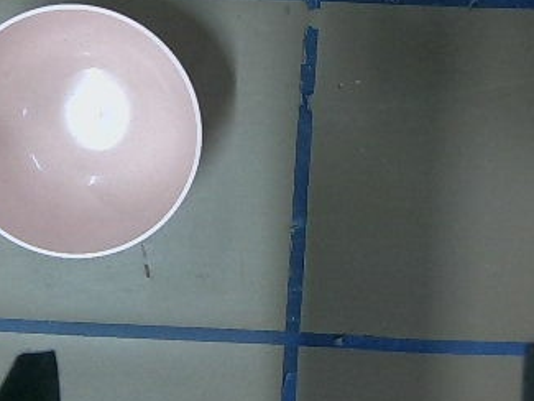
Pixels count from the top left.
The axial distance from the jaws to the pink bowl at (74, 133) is 34.8 cm.
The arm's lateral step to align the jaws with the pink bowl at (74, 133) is 11.4 cm left.
